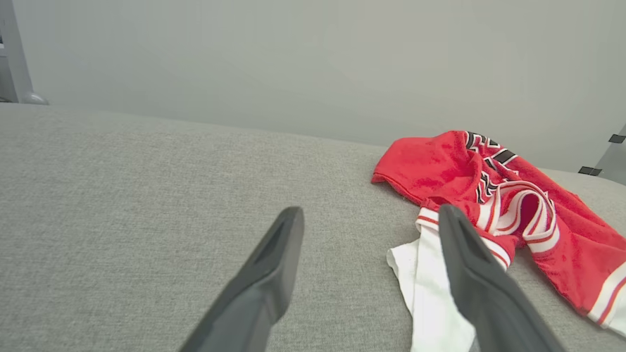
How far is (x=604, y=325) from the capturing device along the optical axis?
234 mm

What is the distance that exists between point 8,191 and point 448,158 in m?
0.386

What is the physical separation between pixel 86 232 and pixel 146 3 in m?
0.459

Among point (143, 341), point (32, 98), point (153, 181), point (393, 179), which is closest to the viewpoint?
point (143, 341)

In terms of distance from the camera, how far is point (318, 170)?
1.195 feet

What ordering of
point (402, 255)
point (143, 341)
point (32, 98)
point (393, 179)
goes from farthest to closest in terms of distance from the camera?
1. point (32, 98)
2. point (393, 179)
3. point (402, 255)
4. point (143, 341)

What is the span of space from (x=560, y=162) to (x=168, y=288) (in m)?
0.866

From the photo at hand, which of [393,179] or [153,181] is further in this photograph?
[393,179]

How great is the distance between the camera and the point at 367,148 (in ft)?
1.482

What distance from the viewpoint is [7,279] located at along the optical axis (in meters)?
0.208

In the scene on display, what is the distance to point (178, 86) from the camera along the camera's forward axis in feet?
2.123

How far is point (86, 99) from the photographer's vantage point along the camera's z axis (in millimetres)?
660

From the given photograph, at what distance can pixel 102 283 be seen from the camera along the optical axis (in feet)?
0.706

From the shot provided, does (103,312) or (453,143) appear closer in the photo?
(103,312)

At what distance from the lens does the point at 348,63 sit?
62.3cm

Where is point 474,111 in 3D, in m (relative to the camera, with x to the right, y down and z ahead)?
(0.329, -0.133, 0.674)

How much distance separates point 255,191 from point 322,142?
6.04 inches

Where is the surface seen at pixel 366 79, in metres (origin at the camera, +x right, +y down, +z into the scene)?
(0.099, -0.179, 0.637)

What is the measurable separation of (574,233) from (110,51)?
721 mm

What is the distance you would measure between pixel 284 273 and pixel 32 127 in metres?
0.384

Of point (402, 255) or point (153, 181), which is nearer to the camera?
point (402, 255)

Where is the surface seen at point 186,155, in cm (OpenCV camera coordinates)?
(-12.0, -2.0, 34.9)

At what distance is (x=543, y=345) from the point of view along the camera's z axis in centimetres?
5.6
